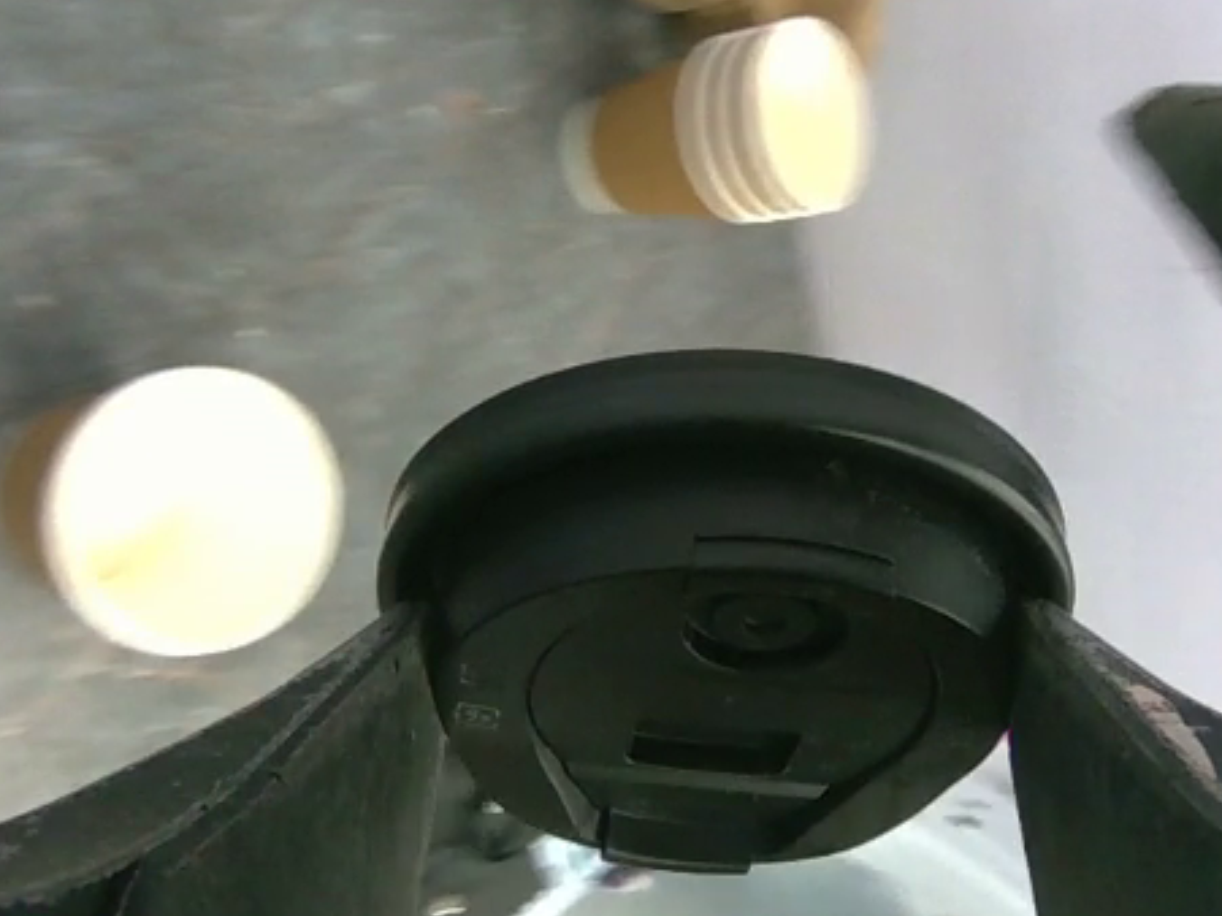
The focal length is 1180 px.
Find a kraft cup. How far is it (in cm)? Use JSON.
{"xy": [174, 486], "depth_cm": 35.2}
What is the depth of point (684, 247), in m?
0.682
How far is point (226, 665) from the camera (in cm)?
46.5
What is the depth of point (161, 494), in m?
0.350
